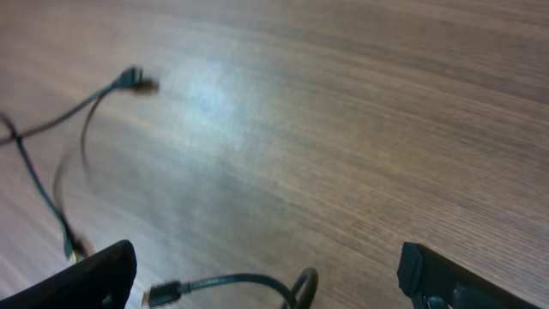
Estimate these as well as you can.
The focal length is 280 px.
What's the camera-distance offset of pixel x=27, y=219 beyond pixel x=315, y=170?
=> 0.073 metres
How far does pixel x=220, y=248 lie from the point of view of this shot?
=> 0.261 metres
Find the real distance, not the image one, between pixel x=59, y=221 and pixel x=220, y=248.
=> 0.200 metres
Tell me the depth offset from pixel x=475, y=52 to pixel x=70, y=119.
=> 0.100 metres
What's the range from the camera to pixel x=478, y=44?
=> 0.239 metres
How much is the distance from pixel x=27, y=219 to pixel x=475, y=52?
=> 0.502 metres
How far from the camera would you say pixel x=59, y=221 is?
=> 0.314 metres
